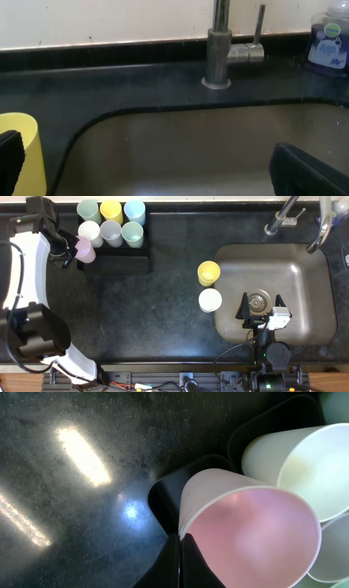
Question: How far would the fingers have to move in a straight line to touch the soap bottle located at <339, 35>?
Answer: 17.5 inches

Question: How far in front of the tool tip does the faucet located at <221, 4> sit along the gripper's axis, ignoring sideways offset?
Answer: 11.8 inches

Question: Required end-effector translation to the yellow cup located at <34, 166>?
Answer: left: 4.0 inches; down: 4.4 inches; forward: 3.2 inches

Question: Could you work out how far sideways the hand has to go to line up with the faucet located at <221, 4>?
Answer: right: 4.1 inches

